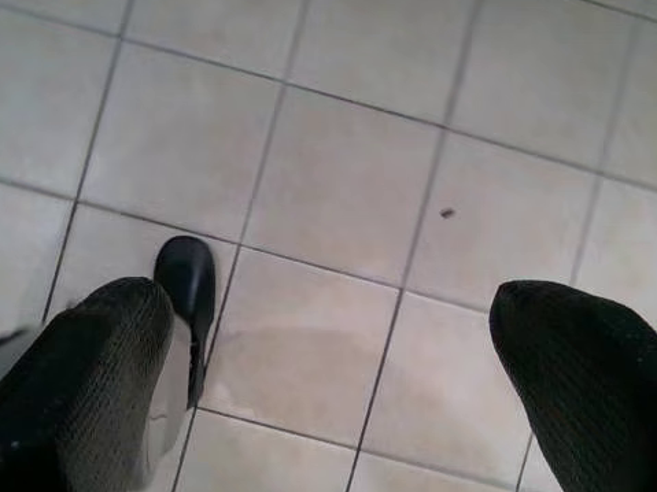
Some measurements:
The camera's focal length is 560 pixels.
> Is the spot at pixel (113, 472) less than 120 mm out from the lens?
Yes
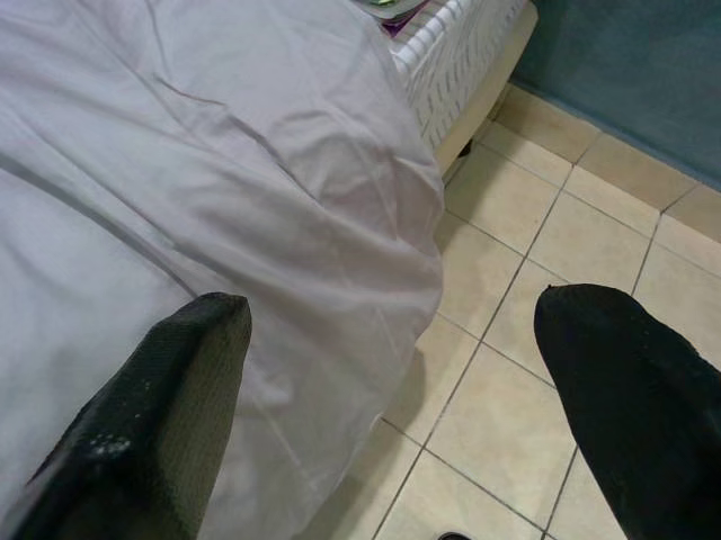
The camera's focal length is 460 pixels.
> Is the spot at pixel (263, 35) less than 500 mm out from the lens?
Yes
